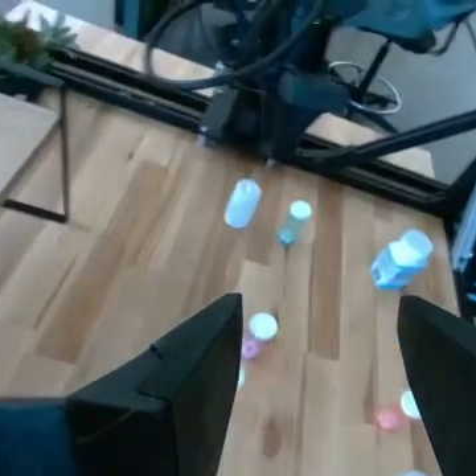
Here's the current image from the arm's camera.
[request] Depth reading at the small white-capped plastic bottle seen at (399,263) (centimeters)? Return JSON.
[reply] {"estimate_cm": 53.9}
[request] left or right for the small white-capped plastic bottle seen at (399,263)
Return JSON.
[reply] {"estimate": "right"}
